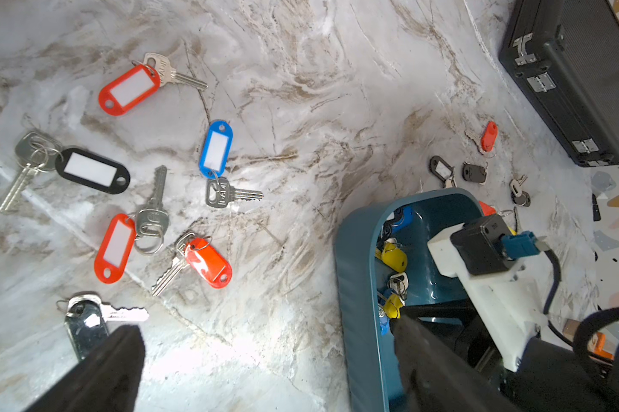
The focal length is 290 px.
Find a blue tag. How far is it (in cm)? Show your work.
Pixel: (219, 137)
Edges: (209, 178), (223, 121)
Span in pixels = sqrt((223 - 209)^2 + (178 - 121)^2) = 59 px
True span: about 4.8 cm
Distance from the camera = focal length * true span / span in pixels = 290 * 4.8 / 59 = 23.6 cm
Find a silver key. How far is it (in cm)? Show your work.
Pixel: (221, 194)
Edges: (206, 192), (262, 192)
Span in pixels = 262 - 206 = 56 px
True span: about 5.0 cm
Distance from the camera = focal length * true span / span in pixels = 290 * 5.0 / 56 = 25.9 cm
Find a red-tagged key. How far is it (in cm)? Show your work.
Pixel: (136, 85)
Edges: (102, 108), (156, 71)
Span in pixels = sqrt((156 - 102)^2 + (108 - 71)^2) = 65 px
True span: about 4.8 cm
Distance from the camera = focal length * true span / span in pixels = 290 * 4.8 / 65 = 21.4 cm
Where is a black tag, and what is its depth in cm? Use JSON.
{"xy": [85, 172], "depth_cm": 20.5}
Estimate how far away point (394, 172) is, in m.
0.34
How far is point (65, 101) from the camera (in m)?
0.21
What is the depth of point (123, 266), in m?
0.20
